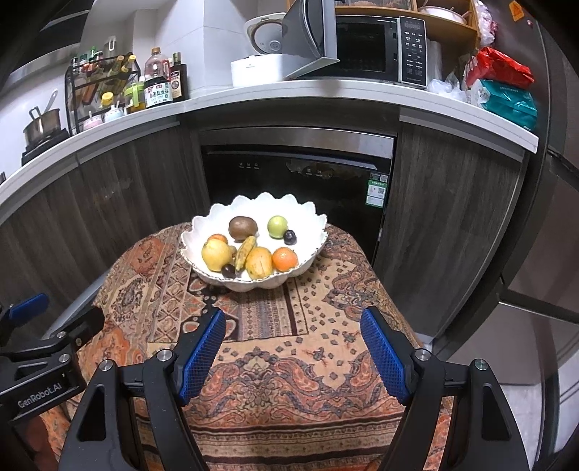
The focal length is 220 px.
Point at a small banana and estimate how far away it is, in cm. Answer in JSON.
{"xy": [250, 242], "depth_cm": 43.5}
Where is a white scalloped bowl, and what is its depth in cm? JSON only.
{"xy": [308, 224], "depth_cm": 46.7}
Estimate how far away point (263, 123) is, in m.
0.516
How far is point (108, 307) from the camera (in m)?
0.333
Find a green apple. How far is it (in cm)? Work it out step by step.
Position in the image: (278, 223)
Endpoints: (277, 215), (277, 238)
Apparent size = 238 - 215 = 23 px
Physical size: about 4.8 cm
Depth = focal length * physical size / apparent size = 220 * 4.8 / 23 = 45.9 cm
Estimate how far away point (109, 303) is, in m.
0.342
